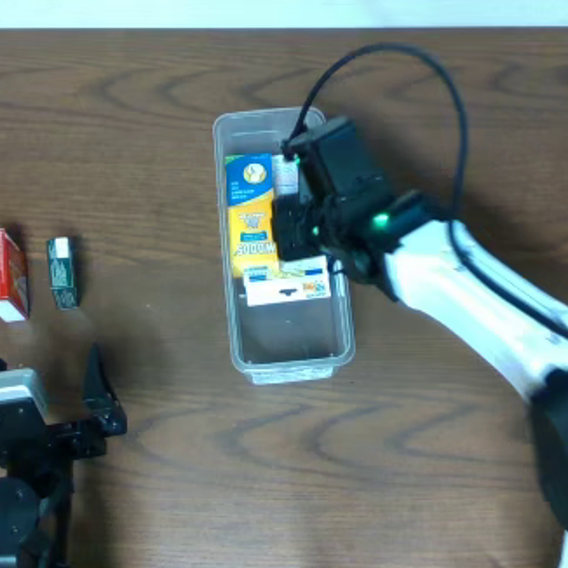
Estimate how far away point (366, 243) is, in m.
0.636
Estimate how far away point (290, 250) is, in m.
0.789
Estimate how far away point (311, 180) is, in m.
0.693
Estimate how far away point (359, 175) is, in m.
0.666
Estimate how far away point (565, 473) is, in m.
0.485
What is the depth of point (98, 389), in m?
0.708
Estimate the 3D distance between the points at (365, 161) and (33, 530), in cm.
39.3
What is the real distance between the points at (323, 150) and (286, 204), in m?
0.129
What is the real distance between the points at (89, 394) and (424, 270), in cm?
31.5
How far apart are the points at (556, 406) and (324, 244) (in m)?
0.335
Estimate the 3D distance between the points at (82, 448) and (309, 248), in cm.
29.1
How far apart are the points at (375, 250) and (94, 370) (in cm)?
28.3
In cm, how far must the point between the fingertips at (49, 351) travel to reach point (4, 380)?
5.2
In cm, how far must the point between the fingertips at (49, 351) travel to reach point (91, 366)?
6.1
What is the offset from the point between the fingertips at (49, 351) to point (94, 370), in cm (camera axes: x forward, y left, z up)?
-3.9, -5.2, -1.6
